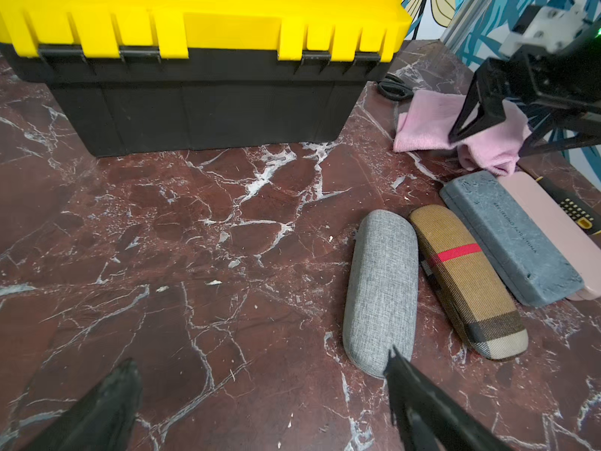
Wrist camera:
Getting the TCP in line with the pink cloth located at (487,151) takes 308 millimetres right and 15 millimetres up.
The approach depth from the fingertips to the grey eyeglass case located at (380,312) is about 108 millimetres.
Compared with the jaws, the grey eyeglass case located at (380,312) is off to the right.
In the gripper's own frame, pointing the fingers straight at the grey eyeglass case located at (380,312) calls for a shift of 106 millimetres right and 82 millimetres down.
